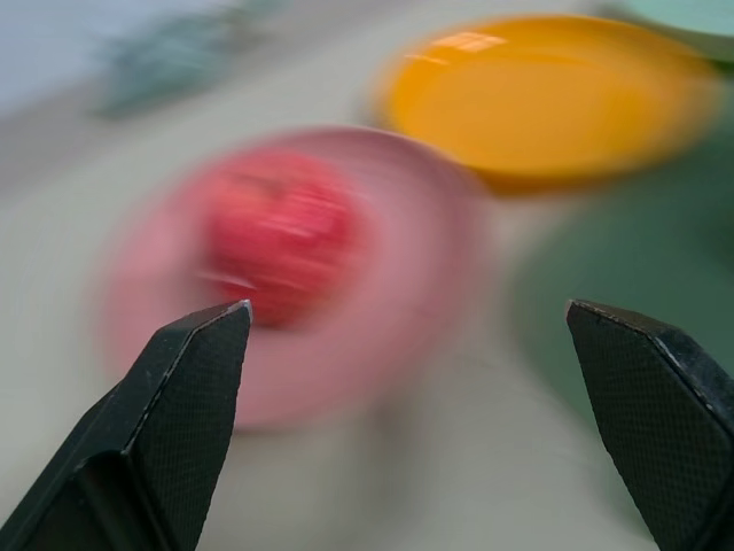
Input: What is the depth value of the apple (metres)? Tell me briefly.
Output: The depth is 0.188 metres.
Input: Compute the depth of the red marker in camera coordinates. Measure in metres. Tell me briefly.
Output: I don't see any red marker in this image.
